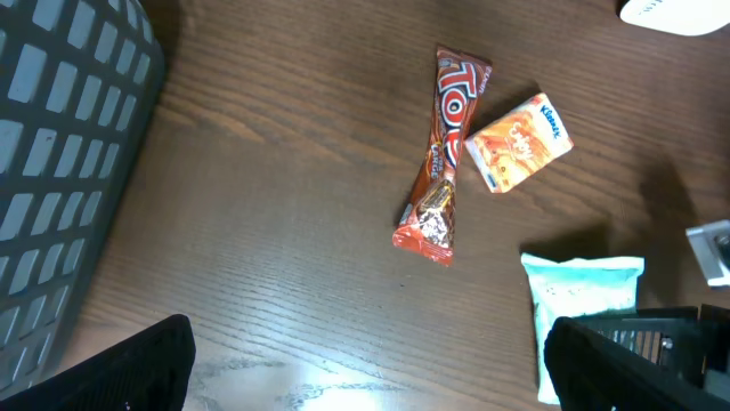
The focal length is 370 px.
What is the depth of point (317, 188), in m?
0.321
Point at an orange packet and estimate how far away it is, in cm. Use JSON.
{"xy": [513, 147], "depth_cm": 29.7}
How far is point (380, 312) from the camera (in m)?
0.325
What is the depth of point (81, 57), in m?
0.200
